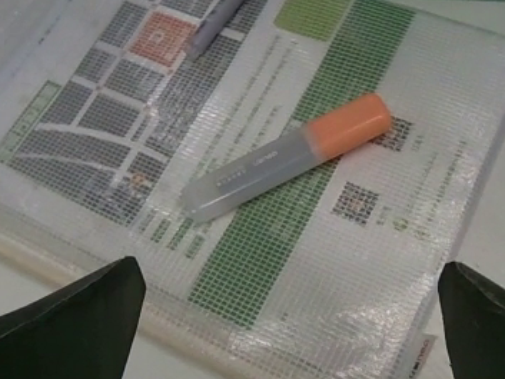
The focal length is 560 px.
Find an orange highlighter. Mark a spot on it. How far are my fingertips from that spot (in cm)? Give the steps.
Where the fingertips would meet: at (289, 275), depth ≈ 14.9 cm
Orange highlighter: at (362, 119), depth ≈ 29.4 cm
Ahead = object depth - fingertip depth = 29.4 - 14.9 = 14.5 cm
Right of the fingertips ≈ 3.2 cm
Down from the fingertips ≈ -6.6 cm
Distance = sqrt(ahead^2 + right^2 + down^2) = sqrt(14.5^2 + 3.2^2 + (-6.6)^2) = 16.2 cm
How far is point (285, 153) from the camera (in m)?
0.298
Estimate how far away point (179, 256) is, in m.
0.299
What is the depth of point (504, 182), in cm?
29.4
